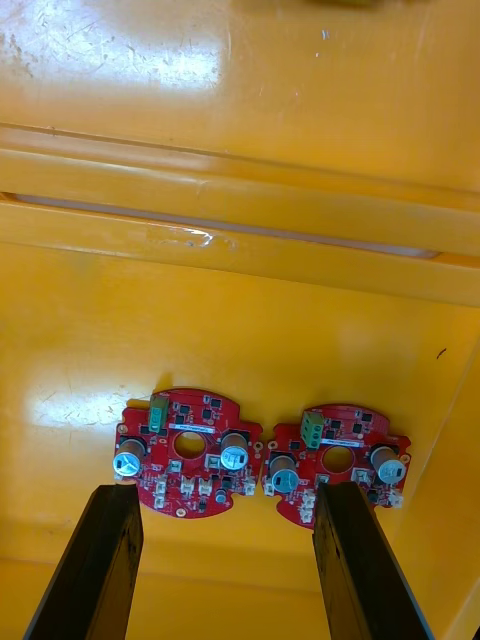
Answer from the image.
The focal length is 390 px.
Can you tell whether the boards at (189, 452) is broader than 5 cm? Yep.
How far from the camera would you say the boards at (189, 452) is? 248 mm.
